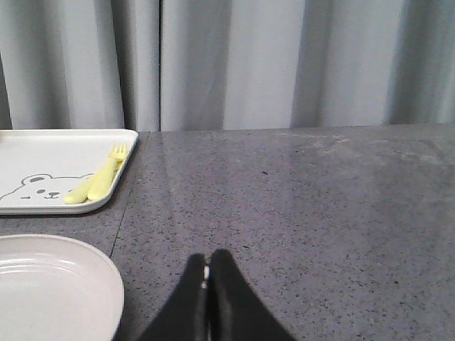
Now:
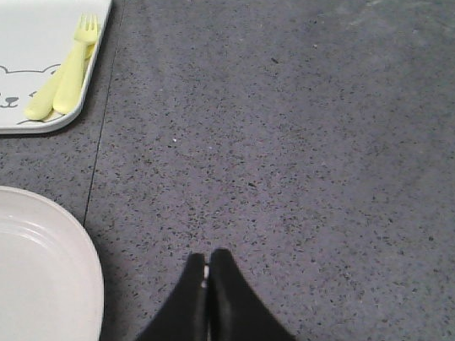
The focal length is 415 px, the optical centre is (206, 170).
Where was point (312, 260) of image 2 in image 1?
[297, 295]
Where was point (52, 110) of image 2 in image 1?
[86, 198]
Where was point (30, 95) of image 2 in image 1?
[69, 191]
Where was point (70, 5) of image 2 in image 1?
[104, 139]
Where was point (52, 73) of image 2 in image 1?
[87, 178]
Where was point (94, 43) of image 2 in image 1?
[122, 161]
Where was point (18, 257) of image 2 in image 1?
[51, 290]
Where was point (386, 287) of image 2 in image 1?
[359, 313]
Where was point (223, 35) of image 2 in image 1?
[224, 158]
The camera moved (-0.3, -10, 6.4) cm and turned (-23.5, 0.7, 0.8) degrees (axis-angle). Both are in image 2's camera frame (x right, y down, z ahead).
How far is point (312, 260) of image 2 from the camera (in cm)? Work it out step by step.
Match in image 1: (297, 295)
Lens distortion: small
Corrected for the turn = (297, 295) rotated by (23.5, -0.7, -0.8) degrees = (289, 120)
Disparity in y = 120 - 260 = -140 px
Pixels from centre = 120 - 170 = -50 px
Depth = (focal length * move down - pixels from centre * move ahead) / disparity = (415 * (-10) - (-50) * 6.4) / (-140) = (-4150 - (-320)) / (-140) = -3830 / (-140) = 27.4 cm
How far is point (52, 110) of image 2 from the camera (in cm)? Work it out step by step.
Match in image 1: (86, 198)
Lens distortion: small
Corrected for the turn = (86, 198) rotated by (23.5, -0.7, -0.8) degrees = (72, 24)
Disparity in y = 24 - 110 = -86 px
Pixels from centre = 24 - 170 = -146 px
Depth = (focal length * move down - pixels from centre * move ahead) / disparity = (415 * (-10) - (-146) * 6.4) / (-86) = (-4150 - (-934.4)) / (-86) = -3215.6 / (-86) = 37.4 cm
